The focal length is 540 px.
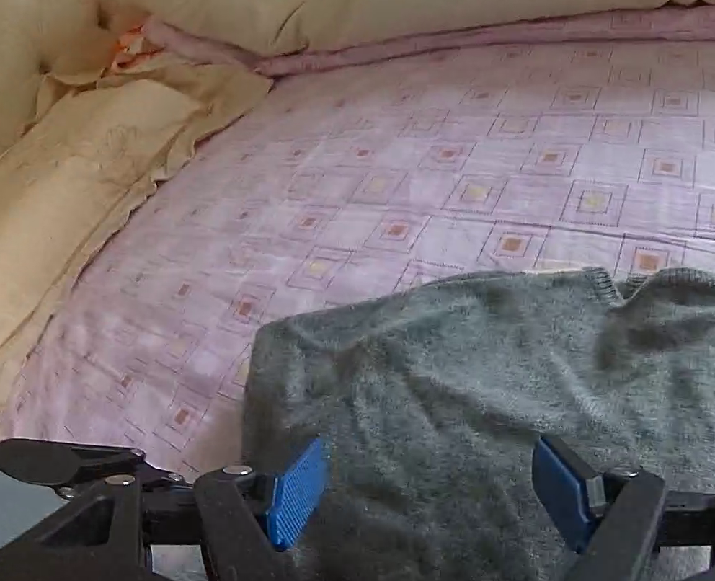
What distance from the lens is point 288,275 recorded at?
0.365 m

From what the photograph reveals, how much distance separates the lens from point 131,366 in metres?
0.378

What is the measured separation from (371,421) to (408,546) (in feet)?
0.203

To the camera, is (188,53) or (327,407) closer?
(327,407)

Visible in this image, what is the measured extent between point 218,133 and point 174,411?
16.80 inches

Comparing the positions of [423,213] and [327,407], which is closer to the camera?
[327,407]

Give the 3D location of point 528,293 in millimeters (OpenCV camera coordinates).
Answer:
(85, 1, 260)

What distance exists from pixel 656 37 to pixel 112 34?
94.3 cm

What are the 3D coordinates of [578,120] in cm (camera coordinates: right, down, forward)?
(16.0, -12.9, 36.3)

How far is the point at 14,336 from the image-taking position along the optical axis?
51.9 centimetres

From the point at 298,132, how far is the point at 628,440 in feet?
1.476

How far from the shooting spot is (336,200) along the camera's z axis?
408 mm

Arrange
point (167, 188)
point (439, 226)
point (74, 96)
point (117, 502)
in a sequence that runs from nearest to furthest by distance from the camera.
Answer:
point (117, 502), point (439, 226), point (167, 188), point (74, 96)

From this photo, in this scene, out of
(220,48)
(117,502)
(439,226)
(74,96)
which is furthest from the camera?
(74,96)

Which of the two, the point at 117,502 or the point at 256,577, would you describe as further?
the point at 117,502

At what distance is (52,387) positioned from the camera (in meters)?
0.416

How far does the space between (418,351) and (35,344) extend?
0.446 meters

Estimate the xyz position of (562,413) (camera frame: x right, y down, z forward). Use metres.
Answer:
(0.082, 0.049, 0.203)

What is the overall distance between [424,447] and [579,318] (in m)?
0.096

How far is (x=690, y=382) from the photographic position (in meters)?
0.192

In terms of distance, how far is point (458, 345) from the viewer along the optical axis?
0.257 metres

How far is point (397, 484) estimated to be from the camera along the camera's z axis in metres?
0.211

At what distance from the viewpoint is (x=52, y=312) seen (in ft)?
1.713
